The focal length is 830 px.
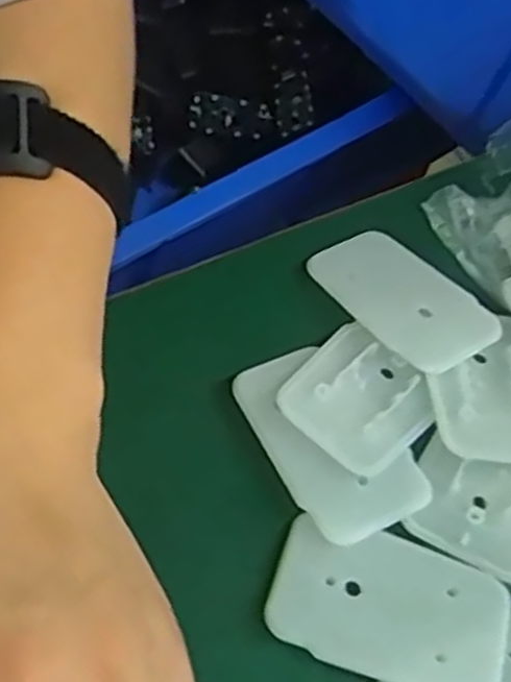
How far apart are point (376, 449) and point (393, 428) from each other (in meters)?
0.010

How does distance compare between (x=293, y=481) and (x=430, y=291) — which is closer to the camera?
(x=293, y=481)

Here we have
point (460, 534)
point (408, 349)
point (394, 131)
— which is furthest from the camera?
point (394, 131)

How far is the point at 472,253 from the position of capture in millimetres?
322

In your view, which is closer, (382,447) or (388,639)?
(388,639)

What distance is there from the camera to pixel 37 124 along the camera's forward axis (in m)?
0.253

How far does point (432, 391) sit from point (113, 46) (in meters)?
0.166

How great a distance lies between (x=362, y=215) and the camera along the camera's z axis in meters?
0.335

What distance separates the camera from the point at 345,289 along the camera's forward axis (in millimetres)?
312

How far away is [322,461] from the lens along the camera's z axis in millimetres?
269

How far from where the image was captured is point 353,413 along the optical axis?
280 millimetres

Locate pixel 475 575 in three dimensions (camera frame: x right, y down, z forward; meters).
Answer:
(0.066, 0.071, 0.259)

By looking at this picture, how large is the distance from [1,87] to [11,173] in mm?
32

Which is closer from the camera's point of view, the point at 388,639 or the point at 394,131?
the point at 388,639

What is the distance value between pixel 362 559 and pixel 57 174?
0.492 ft

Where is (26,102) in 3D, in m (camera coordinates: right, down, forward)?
(-0.071, -0.074, 0.254)

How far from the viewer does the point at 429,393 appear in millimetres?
290

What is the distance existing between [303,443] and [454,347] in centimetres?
6.6

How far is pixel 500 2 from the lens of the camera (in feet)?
1.499

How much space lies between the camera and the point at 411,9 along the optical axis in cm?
51.1

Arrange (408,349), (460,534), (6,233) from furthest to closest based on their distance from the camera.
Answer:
(408,349)
(460,534)
(6,233)

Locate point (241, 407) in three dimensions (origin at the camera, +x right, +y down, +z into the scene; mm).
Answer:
(-5, 22, 281)

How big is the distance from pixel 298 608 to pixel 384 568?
2.9 cm
